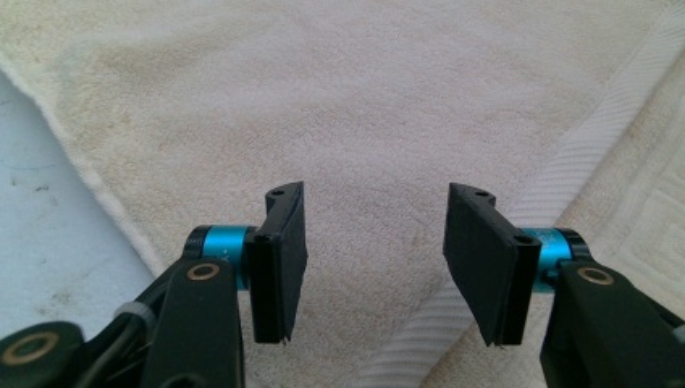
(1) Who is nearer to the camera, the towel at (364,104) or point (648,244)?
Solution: Point (648,244)
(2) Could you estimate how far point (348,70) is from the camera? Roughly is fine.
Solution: Around 18 centimetres
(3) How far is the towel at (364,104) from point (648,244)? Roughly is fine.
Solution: Around 13 centimetres
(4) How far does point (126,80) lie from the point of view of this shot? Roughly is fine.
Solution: Around 18 centimetres
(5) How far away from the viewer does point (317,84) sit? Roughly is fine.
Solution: Around 17 centimetres
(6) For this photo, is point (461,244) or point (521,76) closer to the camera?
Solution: Point (461,244)
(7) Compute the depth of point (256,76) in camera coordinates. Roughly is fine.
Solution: Around 18 centimetres
